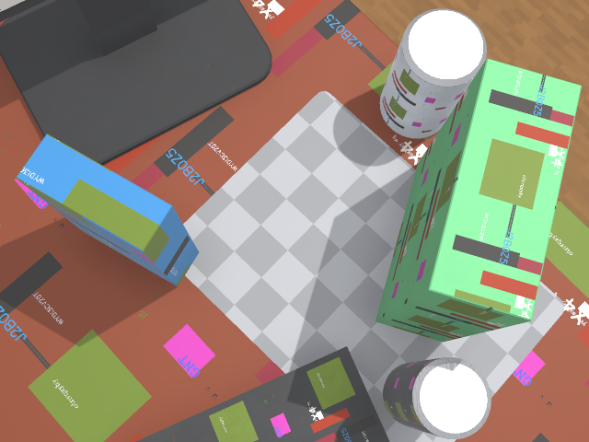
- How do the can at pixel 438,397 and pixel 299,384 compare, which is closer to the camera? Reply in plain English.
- Between pixel 299,384 and the can at pixel 438,397, the nearer to the camera turns out to be the can at pixel 438,397.
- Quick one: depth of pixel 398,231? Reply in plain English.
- Pixel 398,231 appears at a camera distance of 0.61 m.
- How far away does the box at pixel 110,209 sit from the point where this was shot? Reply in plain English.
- In this image, the depth of the box at pixel 110,209 is roughly 0.44 m.
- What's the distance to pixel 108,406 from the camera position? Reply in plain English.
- Looking through the camera, pixel 108,406 is about 0.57 m away.
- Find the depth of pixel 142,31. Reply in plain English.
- Pixel 142,31 has a depth from the camera of 0.63 m.
